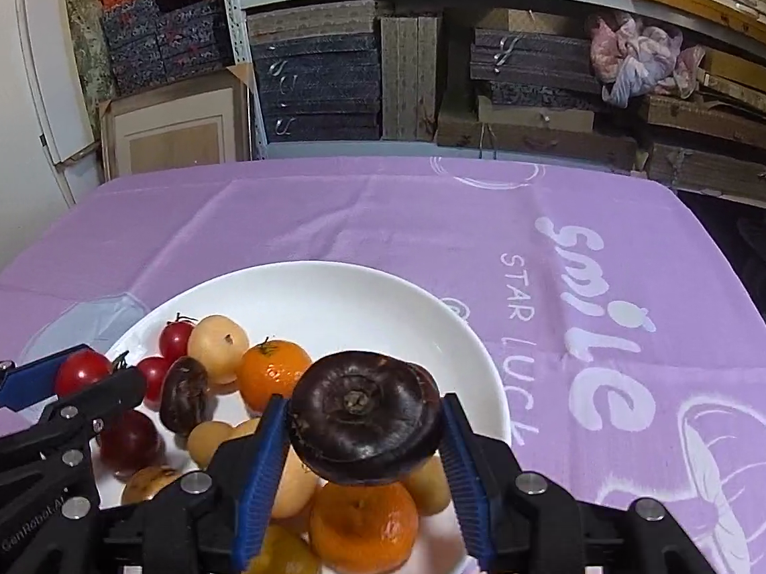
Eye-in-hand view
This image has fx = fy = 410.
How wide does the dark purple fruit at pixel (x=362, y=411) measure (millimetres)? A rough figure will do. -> 40 mm
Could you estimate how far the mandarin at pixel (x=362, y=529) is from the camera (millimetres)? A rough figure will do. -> 150 mm
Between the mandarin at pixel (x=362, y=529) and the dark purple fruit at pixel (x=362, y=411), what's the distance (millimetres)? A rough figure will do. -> 77 mm
